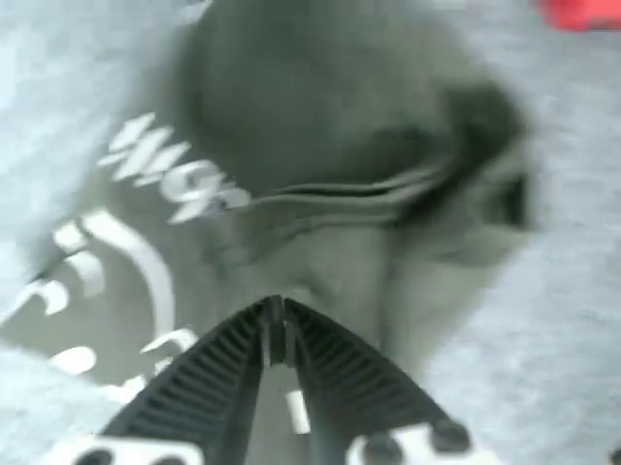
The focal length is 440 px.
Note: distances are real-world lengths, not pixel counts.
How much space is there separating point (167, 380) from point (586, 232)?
0.131 metres

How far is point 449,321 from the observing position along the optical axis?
0.144 metres

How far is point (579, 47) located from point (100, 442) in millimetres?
140

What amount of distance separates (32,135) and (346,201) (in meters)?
0.093

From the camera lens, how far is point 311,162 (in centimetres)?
12.6

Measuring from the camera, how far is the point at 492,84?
12.0cm

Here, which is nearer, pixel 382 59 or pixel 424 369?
pixel 382 59

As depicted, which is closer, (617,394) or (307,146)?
(307,146)

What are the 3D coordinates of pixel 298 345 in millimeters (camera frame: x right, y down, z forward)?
(-1, 29, 111)

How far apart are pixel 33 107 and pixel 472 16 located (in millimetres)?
120

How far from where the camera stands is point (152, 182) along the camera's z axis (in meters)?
0.129

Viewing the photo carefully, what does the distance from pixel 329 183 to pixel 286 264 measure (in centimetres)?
3.0

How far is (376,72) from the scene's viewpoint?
0.118 meters

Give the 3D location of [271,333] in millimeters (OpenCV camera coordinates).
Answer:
(-8, 28, 118)

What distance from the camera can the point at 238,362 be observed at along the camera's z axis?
0.101m

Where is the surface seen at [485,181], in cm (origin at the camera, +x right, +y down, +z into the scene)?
(5.2, -1.3, 12.6)

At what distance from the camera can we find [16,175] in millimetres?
135

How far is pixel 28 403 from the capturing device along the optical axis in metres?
0.188

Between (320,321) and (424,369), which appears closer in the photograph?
(320,321)

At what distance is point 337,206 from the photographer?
13.1 cm

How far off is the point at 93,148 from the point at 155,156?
2.0 cm
